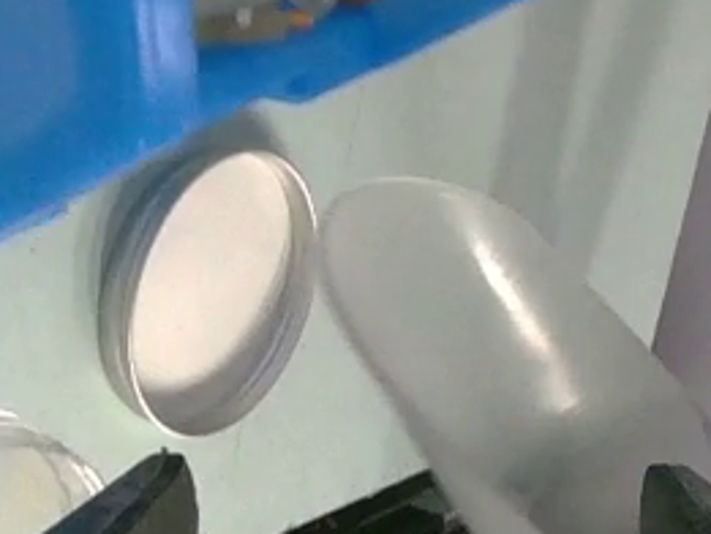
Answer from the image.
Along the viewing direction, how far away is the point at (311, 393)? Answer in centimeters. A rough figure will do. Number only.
42
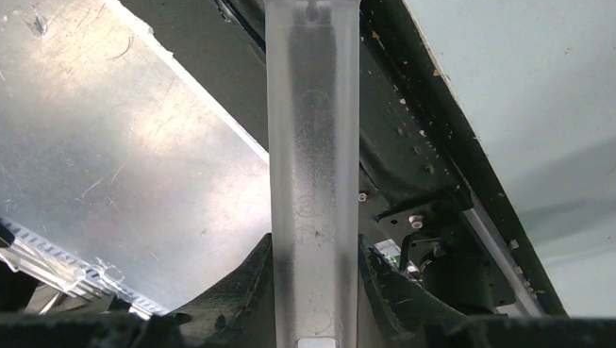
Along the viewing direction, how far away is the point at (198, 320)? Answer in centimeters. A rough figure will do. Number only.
7
